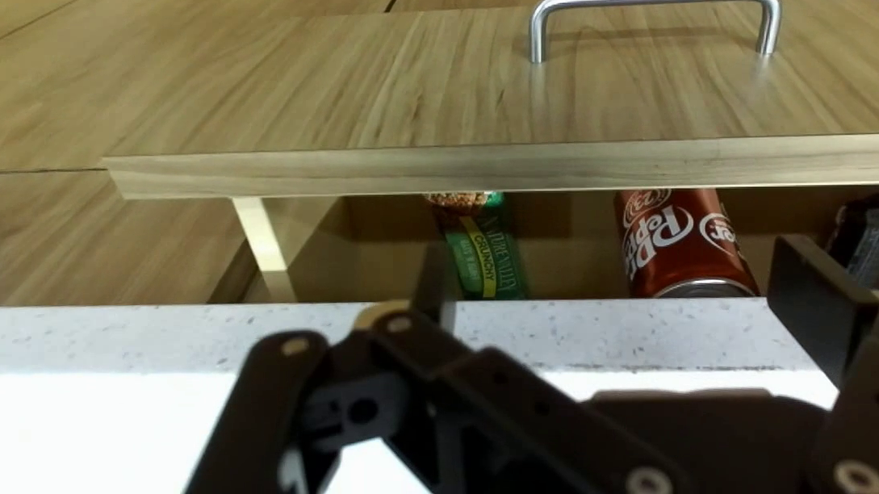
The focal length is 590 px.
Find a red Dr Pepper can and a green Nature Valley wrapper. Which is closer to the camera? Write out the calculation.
Red Dr Pepper can: pixel (682, 244), depth ≈ 27.2 cm
Green Nature Valley wrapper: pixel (484, 256), depth ≈ 35.3 cm
Compare the depths: 27.2 < 35.3
Answer: red Dr Pepper can
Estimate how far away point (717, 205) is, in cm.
30.5
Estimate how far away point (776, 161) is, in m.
0.209
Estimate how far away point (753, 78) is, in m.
0.239
